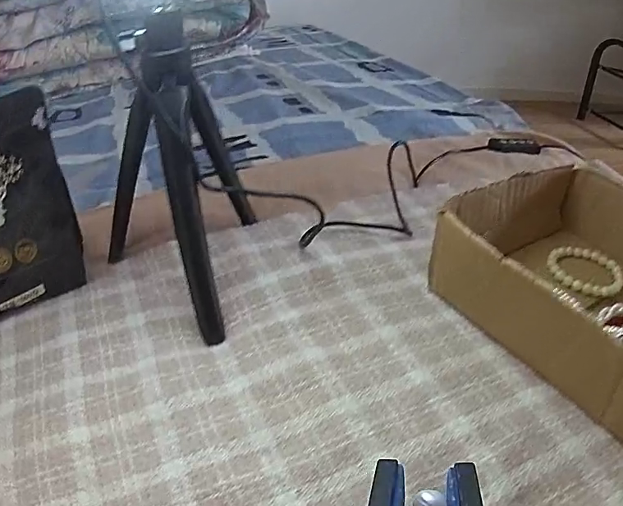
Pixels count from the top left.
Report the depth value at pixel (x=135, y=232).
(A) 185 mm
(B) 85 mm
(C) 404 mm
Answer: C
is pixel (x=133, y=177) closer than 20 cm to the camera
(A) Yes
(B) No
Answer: B
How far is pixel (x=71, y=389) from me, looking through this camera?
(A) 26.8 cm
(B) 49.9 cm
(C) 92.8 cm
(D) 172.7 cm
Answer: A
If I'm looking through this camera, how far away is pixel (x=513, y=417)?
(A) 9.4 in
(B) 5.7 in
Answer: A
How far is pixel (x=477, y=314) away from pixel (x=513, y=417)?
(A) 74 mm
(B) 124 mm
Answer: A
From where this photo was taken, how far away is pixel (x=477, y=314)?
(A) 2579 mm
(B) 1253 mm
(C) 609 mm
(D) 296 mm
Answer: D
